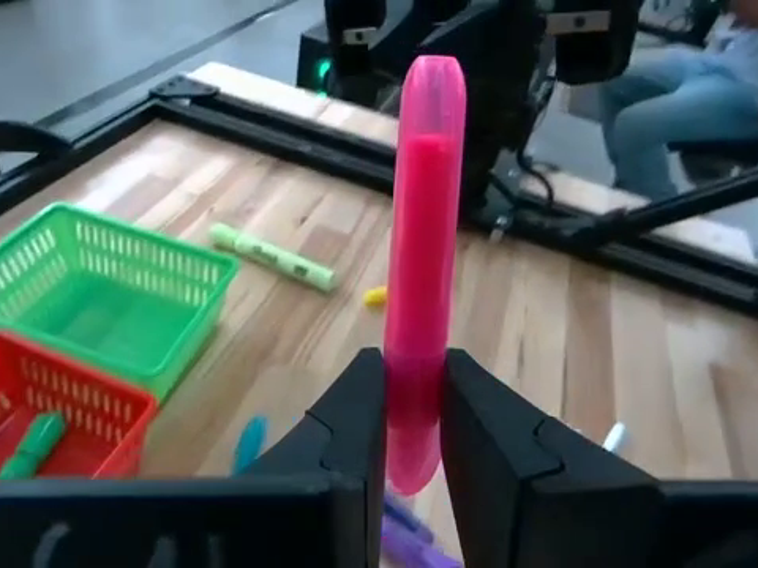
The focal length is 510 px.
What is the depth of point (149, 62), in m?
2.699
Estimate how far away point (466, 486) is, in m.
0.082
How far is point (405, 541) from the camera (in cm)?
29.0
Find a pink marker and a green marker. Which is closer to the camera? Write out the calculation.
Pink marker: at (427, 237), depth ≈ 8.8 cm
Green marker: at (29, 447), depth ≈ 28.8 cm
Comparison: 8.8 < 28.8
Closer to the camera: pink marker
